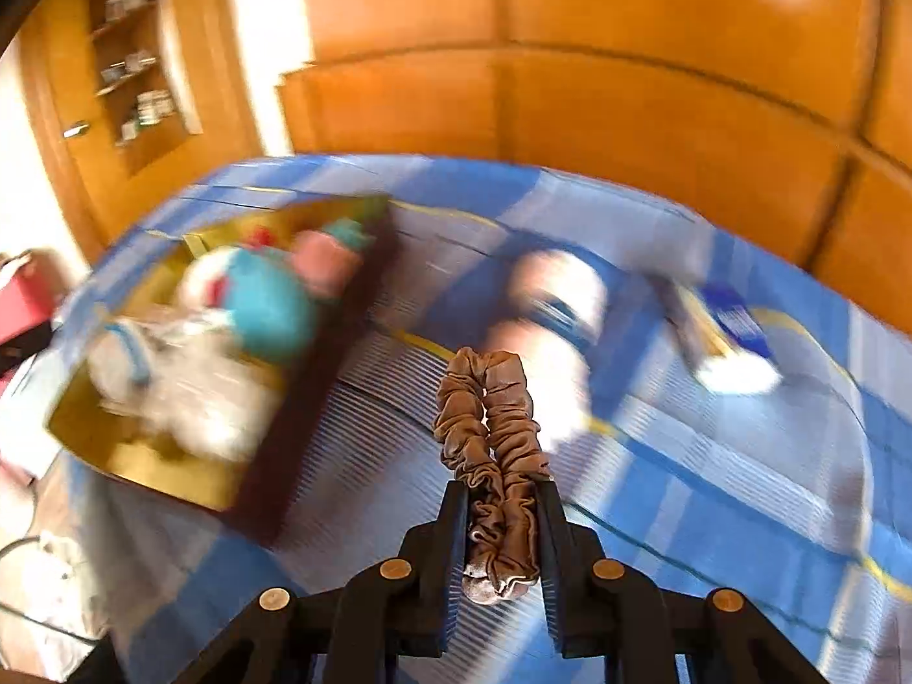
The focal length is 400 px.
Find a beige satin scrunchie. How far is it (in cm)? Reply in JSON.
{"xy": [490, 413], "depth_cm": 12.7}
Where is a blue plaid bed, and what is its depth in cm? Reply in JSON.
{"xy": [736, 517], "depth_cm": 17.4}
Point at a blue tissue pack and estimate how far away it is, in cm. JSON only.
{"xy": [736, 336], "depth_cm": 21.5}
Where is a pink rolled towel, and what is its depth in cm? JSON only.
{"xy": [555, 303], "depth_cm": 22.2}
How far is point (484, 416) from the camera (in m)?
0.128
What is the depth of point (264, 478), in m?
0.165
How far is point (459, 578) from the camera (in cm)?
8.7
